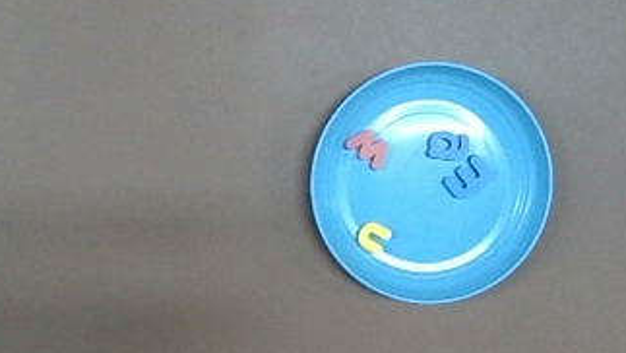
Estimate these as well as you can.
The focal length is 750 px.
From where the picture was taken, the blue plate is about 624 mm away.
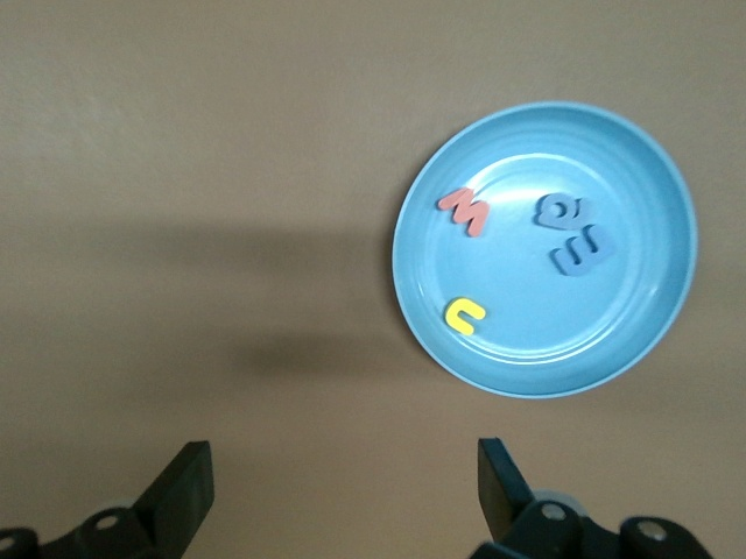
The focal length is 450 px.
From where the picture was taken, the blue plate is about 311 mm away.
